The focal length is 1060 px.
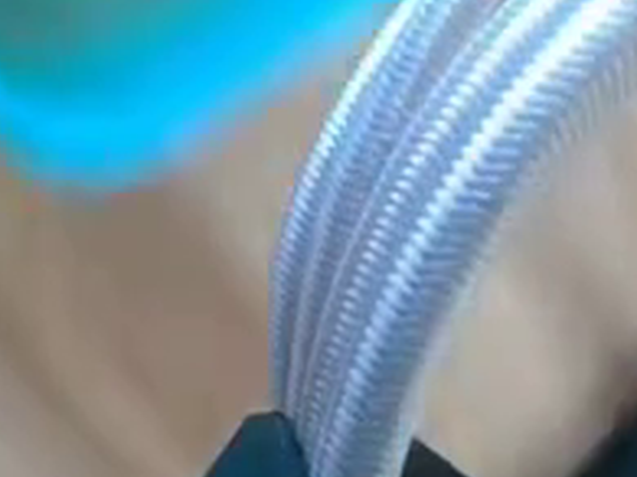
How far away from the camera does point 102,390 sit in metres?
0.245

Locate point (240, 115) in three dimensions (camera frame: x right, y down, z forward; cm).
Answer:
(-1.9, -2.8, 24.3)

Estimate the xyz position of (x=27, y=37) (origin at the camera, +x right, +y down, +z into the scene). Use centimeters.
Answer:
(-6.0, -4.1, 21.4)

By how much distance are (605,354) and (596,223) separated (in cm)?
4.4

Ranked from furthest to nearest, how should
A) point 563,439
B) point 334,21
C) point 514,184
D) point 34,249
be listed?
point 563,439 > point 334,21 > point 34,249 > point 514,184

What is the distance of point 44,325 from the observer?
23.3 cm

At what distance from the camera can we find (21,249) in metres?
0.226

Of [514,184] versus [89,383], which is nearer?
[514,184]

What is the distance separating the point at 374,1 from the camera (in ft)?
0.829

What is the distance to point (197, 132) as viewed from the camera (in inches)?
9.42

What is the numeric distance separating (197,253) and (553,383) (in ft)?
0.425

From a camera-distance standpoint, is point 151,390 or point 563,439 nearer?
point 151,390

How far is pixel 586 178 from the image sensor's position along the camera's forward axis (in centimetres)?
30.6

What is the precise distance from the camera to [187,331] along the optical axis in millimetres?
253

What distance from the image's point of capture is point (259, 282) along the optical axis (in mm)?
258

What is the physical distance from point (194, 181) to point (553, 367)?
0.136 meters

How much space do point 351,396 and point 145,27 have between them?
0.528 ft

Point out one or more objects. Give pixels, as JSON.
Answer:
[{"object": "white cable", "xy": [543, 115]}]
